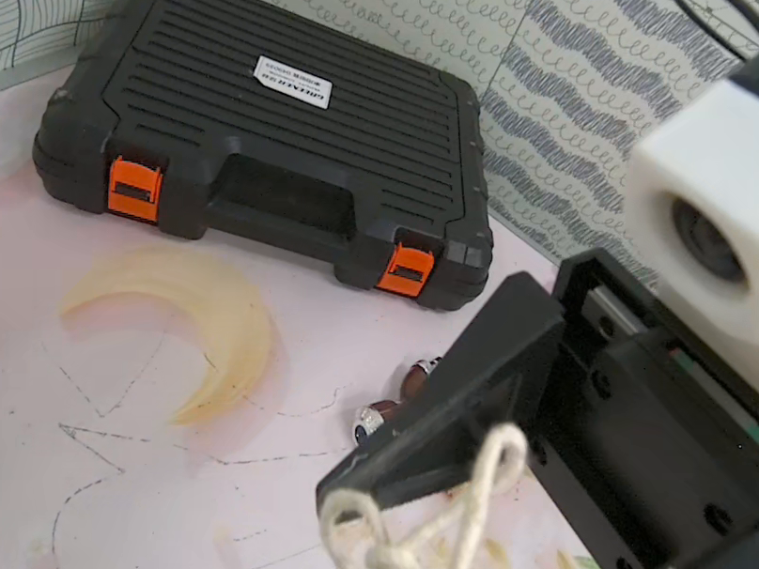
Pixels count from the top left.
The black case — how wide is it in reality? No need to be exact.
about 36 cm
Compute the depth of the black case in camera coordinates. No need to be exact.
about 54 cm
